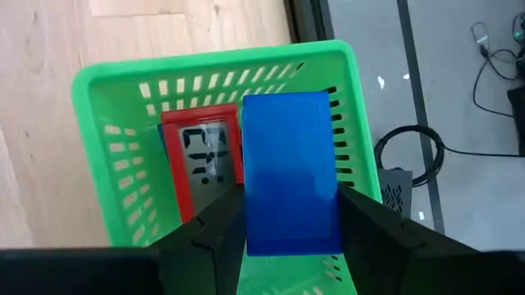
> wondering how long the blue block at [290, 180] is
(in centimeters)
approximately 5.8 cm
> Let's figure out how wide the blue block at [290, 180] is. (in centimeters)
approximately 3.3 cm
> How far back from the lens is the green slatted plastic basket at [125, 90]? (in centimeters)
approximately 10.2 cm
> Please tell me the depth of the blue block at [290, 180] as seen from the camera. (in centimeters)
approximately 9.6 cm
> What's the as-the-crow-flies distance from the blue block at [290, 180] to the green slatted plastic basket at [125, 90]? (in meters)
approximately 0.072 m
